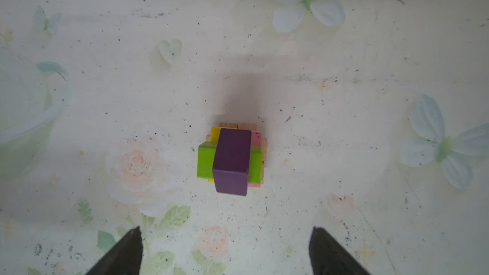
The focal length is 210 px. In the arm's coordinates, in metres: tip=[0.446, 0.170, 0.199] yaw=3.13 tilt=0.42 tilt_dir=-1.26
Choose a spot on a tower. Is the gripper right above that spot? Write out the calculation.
Tower: pixel (232, 158)
Spot straight below the gripper: (238, 179)
Gap right in the picture ≈ -0.005 m
Gap up in the picture ≈ 0.015 m
Picture right, in the arm's axes = (cos(yaw), sin(yaw)) = (cos(3.13), sin(3.13)) = (-1.000, 0.012)
Picture up, in the arm's axes = (-sin(yaw), cos(yaw)) = (-0.012, -1.000)
Move = gap right × picture right + gap up × picture up = -0.005 × (-1.000, 0.012) + 0.015 × (-0.012, -1.000) = (0.005, -0.015) m
Goal = tip + move = (0.446, 0.170) + (0.005, -0.015) = (0.451, 0.155) m
Length of the move = √(0.005² + (-0.015)²) = 0.016 m
Lined up (within 0.02 m)? 0.016 < 0.02, so yes
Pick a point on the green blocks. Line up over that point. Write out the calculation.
Green blocks: pixel (205, 160)
Spot straight below the gripper: (238, 179)
Gap right in the picture ≈ -0.033 m
Gap up in the picture ≈ 0.007 m
Picture right, in the arm's axes = (cos(yaw), sin(yaw)) = (cos(3.13), sin(3.13)) = (-1.000, 0.012)
Picture up, in the arm's axes = (-sin(yaw), cos(yaw)) = (-0.012, -1.000)
Move = gap right × picture right + gap up × picture up = -0.033 × (-1.000, 0.012) + 0.007 × (-0.012, -1.000) = (0.033, -0.007) m
Goal = tip + move = (0.446, 0.170) + (0.033, -0.007) = (0.479, 0.163) m
Length of the move = √(0.033² + (-0.007)²) = 0.034 m
Lined up already (within 0.02 m)? 0.034 ≥ 0.02, so no
